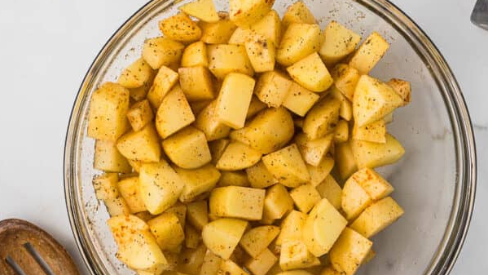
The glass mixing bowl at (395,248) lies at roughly 68.4 cm from the camera.
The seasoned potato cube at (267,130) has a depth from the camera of 63.7 cm.
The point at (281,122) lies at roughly 64.1 cm from the camera.
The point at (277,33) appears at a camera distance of 64.0 cm.
